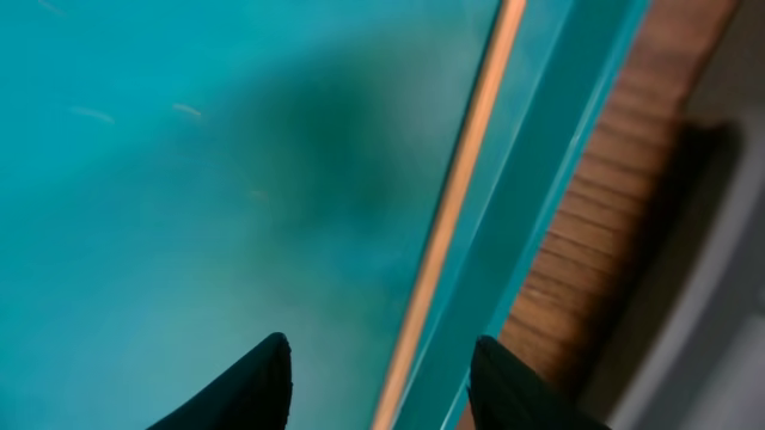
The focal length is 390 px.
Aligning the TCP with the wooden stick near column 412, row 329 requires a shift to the right.
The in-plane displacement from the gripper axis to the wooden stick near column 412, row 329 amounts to 1.2 cm right and 2.7 cm down.
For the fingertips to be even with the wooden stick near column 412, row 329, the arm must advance 4.1 cm.
